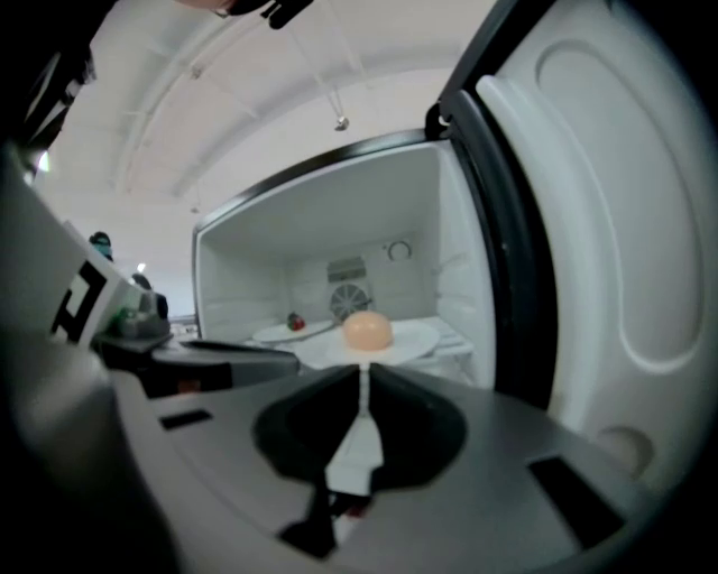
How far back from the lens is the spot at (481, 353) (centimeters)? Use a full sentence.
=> The z-distance from the camera to the spot at (481, 353) is 12.2 cm.
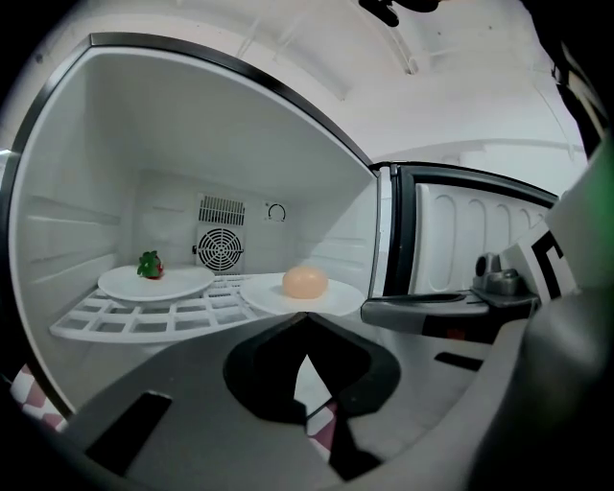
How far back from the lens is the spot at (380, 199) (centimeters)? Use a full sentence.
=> The z-distance from the camera to the spot at (380, 199) is 21.9 cm.
